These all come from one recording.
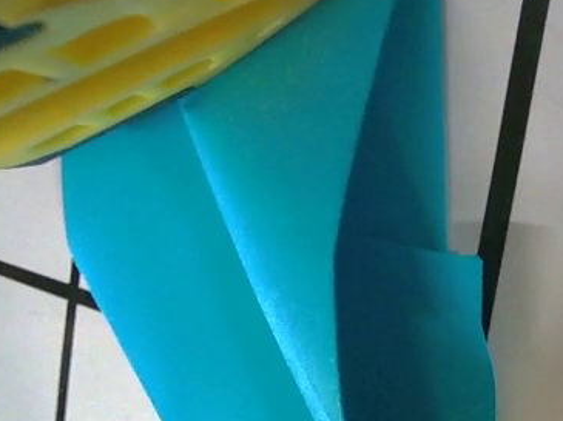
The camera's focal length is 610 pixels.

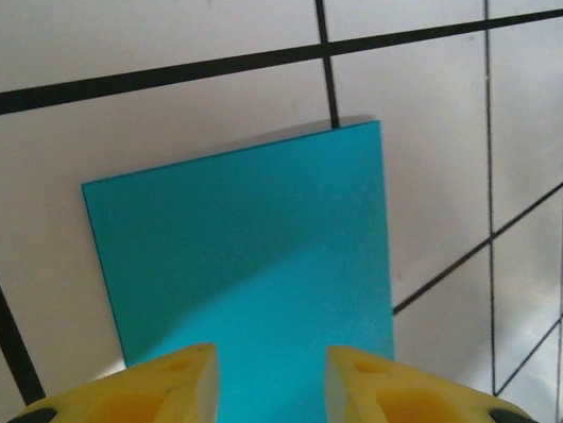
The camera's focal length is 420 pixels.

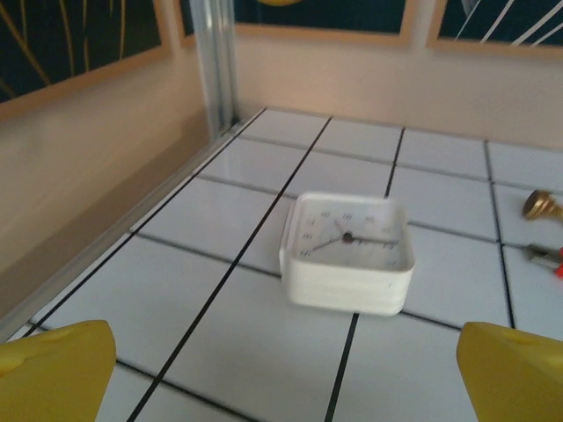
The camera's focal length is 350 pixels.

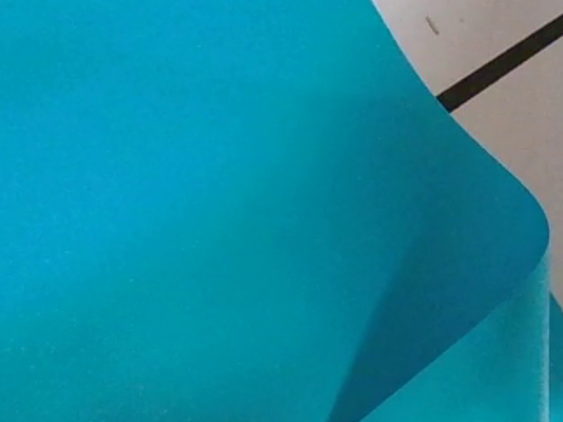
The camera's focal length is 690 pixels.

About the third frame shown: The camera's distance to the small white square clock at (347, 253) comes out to twenty-four centimetres.
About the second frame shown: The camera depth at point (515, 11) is twenty centimetres.
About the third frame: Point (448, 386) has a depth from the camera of twenty centimetres.
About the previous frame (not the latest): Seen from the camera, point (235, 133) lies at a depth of forty-six centimetres.
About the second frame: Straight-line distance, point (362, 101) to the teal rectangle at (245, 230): six centimetres.
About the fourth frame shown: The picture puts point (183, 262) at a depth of ten centimetres.
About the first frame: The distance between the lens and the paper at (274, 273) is ten centimetres.
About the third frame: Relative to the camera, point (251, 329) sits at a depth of twenty-three centimetres.
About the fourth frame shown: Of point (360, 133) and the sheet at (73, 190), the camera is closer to the sheet at (73, 190).
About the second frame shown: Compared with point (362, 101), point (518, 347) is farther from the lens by twelve centimetres.
